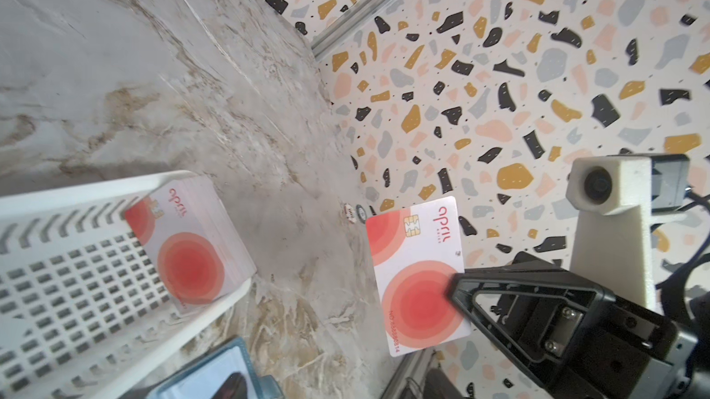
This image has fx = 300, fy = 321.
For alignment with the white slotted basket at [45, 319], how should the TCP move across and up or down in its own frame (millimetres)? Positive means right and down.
(-166, 39)

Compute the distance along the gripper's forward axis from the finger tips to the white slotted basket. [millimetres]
73

